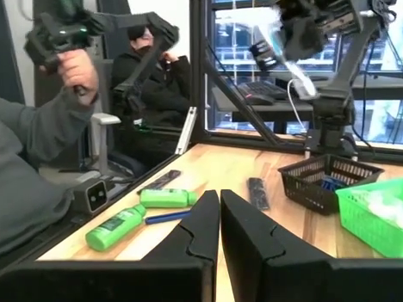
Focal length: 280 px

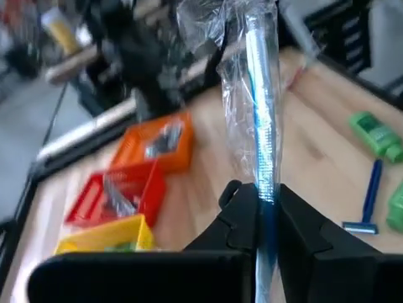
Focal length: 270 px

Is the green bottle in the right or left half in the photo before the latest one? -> left
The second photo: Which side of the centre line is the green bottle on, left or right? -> right
